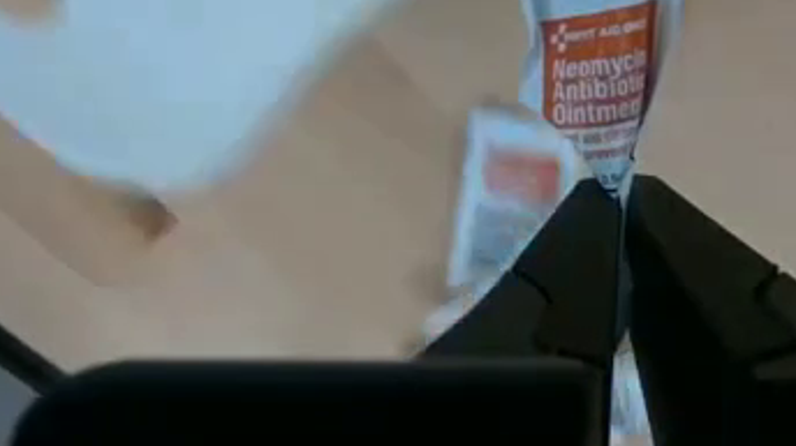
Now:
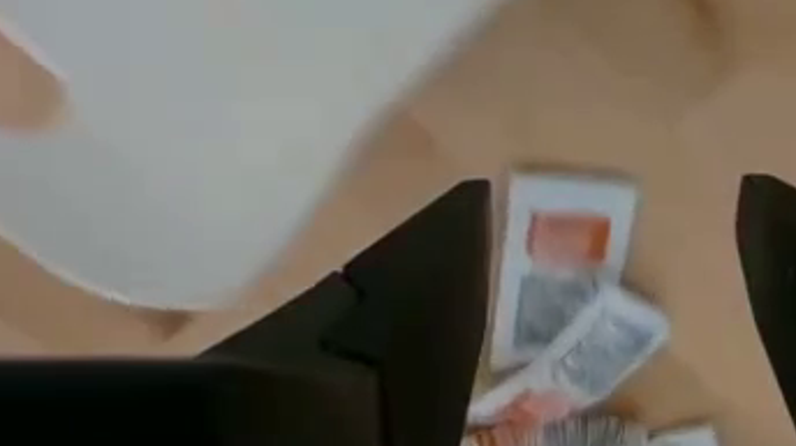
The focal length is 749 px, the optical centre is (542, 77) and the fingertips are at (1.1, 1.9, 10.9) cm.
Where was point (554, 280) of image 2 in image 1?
[505, 213]
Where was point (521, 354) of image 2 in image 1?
[471, 275]
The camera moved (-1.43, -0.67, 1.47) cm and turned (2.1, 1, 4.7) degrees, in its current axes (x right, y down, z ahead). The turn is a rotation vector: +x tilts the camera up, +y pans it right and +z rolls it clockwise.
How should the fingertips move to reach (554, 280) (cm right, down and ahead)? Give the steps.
Match in image 1: (505, 213)
Lens distortion: small
Corrected for the turn = (505, 213) rotated by (-2.1, -1, -4.7) degrees = (504, 245)
Parallax in x = 504 − 554 = -50 px
Pixels from centre = 504 − 542 = -38 px
Depth = (focal length × move right − pixels from centre × move ahead) ÷ parallax = (749 × (-1.43) − (-38) × 1.47) ÷ (-50) = (-1071.07 − (-55.86)) ÷ (-50) = -1015.21 ÷ (-50) = 20.3 cm
Right of the camera = (x − centre x) × depth ÷ focal length = (554 − 542) × 20.3 ÷ 749 = 0.3 cm
Down from the camera = (y − centre y) × depth ÷ focal length = (280 − 77) × 20.3 ÷ 749 = 5.5 cm
From the fingertips = (right, down, depth) − fingertips = (0.3, 5.5, 20.3) − (1.1, 1.9, 10.9) = (-0.8, 3.6, 9.4) cm
Between the fingers? no
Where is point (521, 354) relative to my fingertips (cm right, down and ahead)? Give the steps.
Match in image 1: (471, 275)
Lens distortion: small
Corrected for the turn = (471, 275) rotated by (-2.1, -1, -4.7) degrees = (475, 311)
Parallax in x = 475 − 521 = -46 px
Pixels from centre = 475 − 542 = -67 px
Depth = (focal length × move right − pixels from centre × move ahead) ÷ parallax = (749 × (-1.43) − (-67) × 1.47) ÷ (-46) = (-1071.07 − (-98.49)) ÷ (-46) = -972.58 ÷ (-46) = 21.1 cm
Right of the camera = (x − centre x) × depth ÷ focal length = (521 − 542) × 21.1 ÷ 749 = -0.6 cm
Down from the camera = (y − centre y) × depth ÷ focal length = (354 − 77) × 21.1 ÷ 749 = 7.8 cm
From the fingertips = (right, down, depth) − fingertips = (-0.6, 7.8, 21.1) − (1.1, 1.9, 10.9) = (-1.7, 5.9, 10.2) cm
Between the fingers? no
